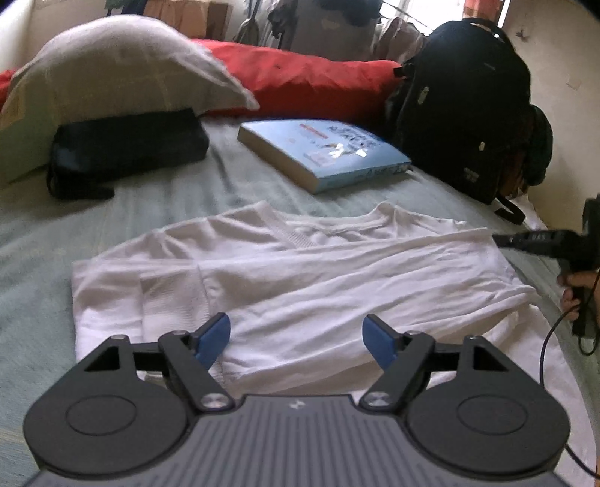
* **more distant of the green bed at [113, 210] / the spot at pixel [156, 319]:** the green bed at [113, 210]
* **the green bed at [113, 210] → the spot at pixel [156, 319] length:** 14.1 centimeters
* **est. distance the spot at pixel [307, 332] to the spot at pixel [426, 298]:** 11.1 centimeters
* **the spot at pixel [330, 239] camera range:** 26.2 centimeters
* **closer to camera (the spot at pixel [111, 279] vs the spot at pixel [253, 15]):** the spot at pixel [111, 279]
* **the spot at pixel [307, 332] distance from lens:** 16.8 centimeters
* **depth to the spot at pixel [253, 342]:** 15.6 centimeters
